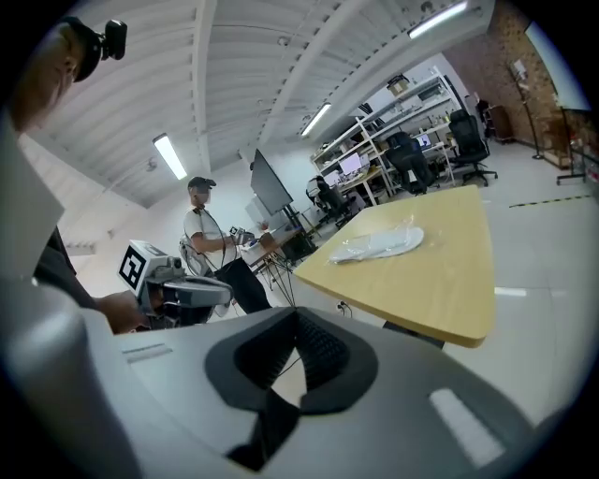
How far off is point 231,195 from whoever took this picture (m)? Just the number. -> 2.94
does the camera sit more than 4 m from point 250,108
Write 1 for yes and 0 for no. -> 0
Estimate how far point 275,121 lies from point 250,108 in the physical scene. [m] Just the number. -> 0.61
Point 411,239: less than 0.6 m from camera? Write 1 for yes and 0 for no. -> 1
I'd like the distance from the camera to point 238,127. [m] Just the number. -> 2.22
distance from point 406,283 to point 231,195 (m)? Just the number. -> 3.38
